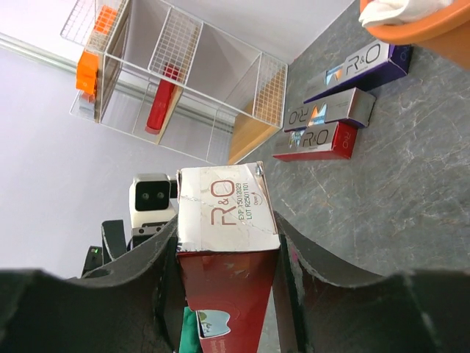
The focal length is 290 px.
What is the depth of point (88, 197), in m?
0.819
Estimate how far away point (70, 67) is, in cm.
86.4
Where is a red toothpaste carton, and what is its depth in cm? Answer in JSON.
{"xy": [228, 231], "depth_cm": 11.2}
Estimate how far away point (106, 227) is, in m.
0.300
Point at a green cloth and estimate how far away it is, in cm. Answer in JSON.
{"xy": [188, 336], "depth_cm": 72.2}
